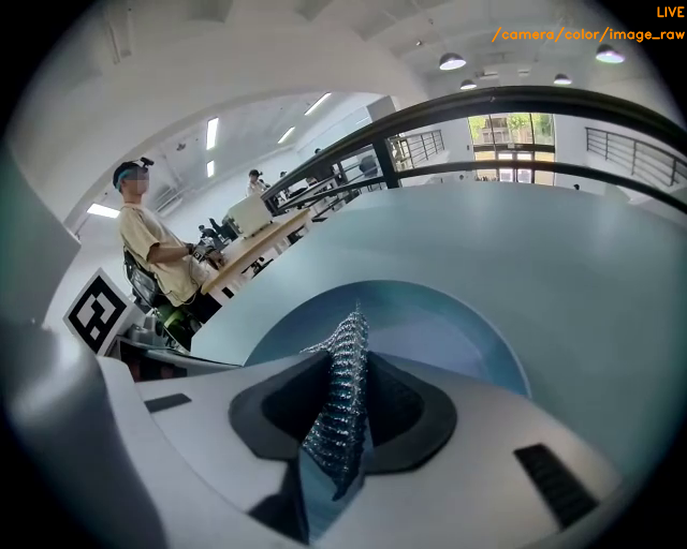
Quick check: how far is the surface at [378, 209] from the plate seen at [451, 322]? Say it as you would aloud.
Four hundred four millimetres
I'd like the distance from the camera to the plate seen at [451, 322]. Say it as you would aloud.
One hundred twenty-three millimetres
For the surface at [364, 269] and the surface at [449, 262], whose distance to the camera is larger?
The surface at [364, 269]
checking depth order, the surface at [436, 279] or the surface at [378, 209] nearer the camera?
The surface at [436, 279]
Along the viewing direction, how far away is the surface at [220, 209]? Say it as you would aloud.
Four thousand four hundred seventy-five millimetres
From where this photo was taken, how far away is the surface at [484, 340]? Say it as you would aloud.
Ninety-five millimetres
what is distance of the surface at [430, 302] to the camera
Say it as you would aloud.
One hundred forty millimetres
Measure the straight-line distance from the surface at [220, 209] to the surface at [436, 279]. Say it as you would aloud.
Six thousand five hundred seven millimetres
